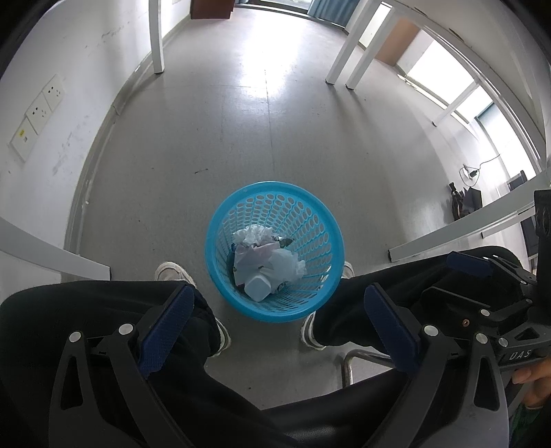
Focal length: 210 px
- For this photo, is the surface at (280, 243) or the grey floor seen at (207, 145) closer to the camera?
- The surface at (280, 243).
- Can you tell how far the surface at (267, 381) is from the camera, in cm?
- 49.1 cm.
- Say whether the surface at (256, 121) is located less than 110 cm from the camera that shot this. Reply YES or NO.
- YES.
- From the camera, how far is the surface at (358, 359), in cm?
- 55.8 cm.
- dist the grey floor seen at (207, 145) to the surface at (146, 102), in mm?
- 440 mm.
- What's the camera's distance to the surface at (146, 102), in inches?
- 27.5 in.
